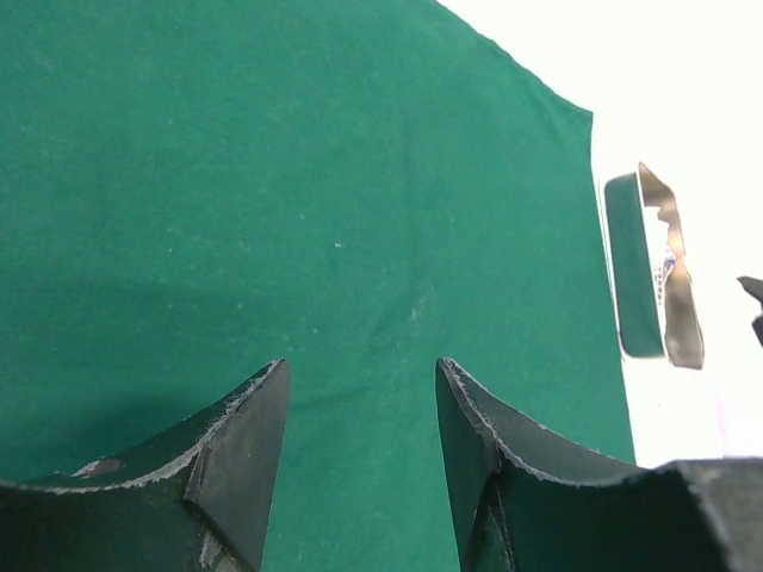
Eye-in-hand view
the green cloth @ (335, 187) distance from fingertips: 13 cm.
